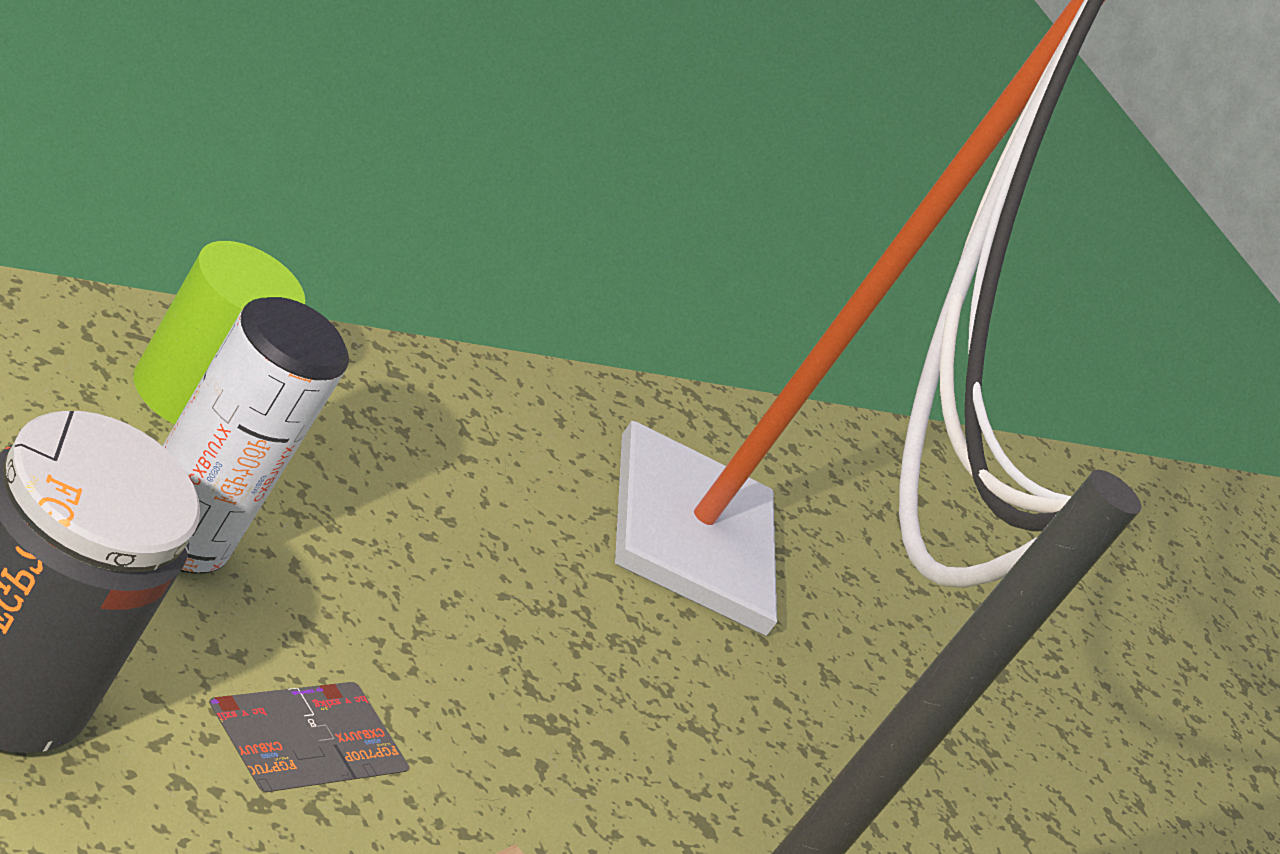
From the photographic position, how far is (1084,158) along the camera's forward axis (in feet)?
13.517

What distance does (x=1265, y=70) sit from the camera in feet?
13.677

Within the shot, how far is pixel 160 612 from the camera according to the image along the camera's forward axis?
118.8 cm

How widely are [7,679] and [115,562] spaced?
0.073 metres

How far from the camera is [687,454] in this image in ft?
4.935

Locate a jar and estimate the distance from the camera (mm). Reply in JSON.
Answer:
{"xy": [81, 565], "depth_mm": 1014}

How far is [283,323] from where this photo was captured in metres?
1.163

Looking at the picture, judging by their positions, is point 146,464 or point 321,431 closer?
point 146,464

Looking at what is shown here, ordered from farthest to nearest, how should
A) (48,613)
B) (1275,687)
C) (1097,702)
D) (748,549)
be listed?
(1275,687) > (1097,702) > (748,549) > (48,613)

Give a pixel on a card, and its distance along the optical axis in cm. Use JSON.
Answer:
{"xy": [308, 736], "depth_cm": 117.7}

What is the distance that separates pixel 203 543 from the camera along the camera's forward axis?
120.2 cm

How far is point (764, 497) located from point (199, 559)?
0.412 metres

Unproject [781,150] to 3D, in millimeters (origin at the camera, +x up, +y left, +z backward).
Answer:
(373, -191, -3532)

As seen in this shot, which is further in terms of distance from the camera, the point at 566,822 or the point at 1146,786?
the point at 1146,786

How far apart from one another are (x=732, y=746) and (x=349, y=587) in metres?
0.219

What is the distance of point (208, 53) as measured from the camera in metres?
2.911

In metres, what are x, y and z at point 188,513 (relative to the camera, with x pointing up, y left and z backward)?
(-0.035, 0.180, -1.046)

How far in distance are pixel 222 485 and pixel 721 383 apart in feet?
5.940

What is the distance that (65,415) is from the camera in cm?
105.1
